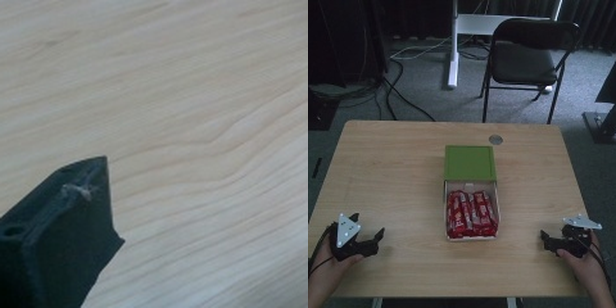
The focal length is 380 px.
From where the picture was taken, pixel [257, 53] is about 23.5 cm away.
As far as I can tell, pixel [296, 138] is 17.9 cm from the camera.
The camera is separated from pixel [273, 291] by 13.1 cm.
